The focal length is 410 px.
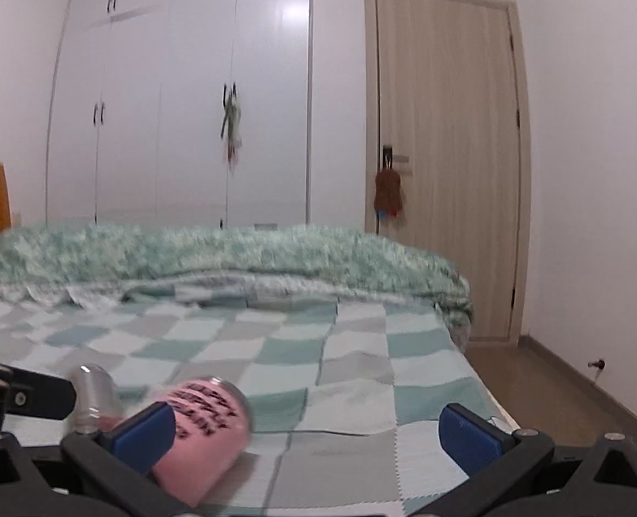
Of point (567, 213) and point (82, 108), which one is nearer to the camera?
point (567, 213)

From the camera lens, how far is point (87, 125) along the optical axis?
215.4 centimetres

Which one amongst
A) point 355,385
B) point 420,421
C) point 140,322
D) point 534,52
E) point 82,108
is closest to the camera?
point 420,421

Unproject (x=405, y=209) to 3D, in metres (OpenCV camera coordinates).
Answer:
(0.452, -0.261, 2.091)

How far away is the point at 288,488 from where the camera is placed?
268 mm

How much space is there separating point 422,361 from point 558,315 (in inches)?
63.12

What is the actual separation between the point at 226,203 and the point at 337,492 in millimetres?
2008

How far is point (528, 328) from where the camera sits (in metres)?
2.039

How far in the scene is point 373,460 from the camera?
0.296 m

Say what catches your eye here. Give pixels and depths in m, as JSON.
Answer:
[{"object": "pink cup", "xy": [207, 440], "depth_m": 0.253}, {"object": "steel cup", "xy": [92, 391], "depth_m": 0.321}]

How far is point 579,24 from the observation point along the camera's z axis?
1.364 m

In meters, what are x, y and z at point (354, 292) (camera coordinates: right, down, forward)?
(0.078, 0.073, 0.879)

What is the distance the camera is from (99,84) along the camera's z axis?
2121mm

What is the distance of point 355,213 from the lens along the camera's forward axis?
211.0cm

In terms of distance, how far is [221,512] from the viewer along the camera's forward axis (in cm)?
24.1

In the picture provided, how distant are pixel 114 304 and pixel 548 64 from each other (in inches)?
87.97

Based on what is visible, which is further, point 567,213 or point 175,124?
point 175,124

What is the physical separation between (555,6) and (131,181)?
2.536m
